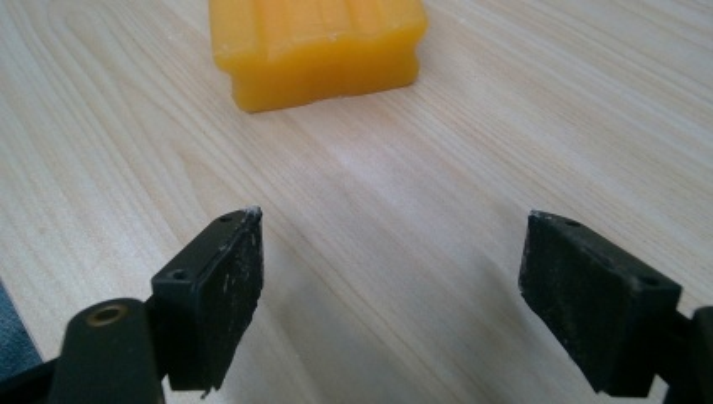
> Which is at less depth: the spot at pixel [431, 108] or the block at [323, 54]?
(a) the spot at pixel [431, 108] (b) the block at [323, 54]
(b)
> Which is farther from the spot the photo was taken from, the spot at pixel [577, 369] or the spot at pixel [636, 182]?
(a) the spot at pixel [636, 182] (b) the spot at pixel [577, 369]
(a)
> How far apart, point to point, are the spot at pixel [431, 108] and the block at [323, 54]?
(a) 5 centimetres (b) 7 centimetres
(a)
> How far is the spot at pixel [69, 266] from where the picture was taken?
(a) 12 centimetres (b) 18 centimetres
(a)
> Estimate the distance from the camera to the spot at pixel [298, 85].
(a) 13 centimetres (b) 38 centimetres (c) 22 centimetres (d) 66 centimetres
(a)
